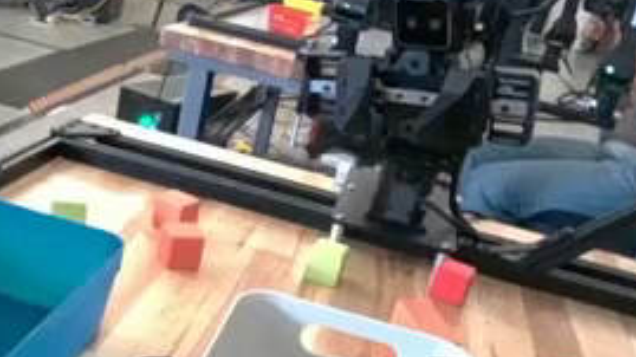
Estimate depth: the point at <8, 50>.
4.228 m

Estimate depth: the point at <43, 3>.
4.689 m

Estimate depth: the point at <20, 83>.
3.692 m

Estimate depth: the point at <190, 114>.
1.776 m

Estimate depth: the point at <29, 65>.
4.040 m

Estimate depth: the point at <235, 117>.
2.191 m

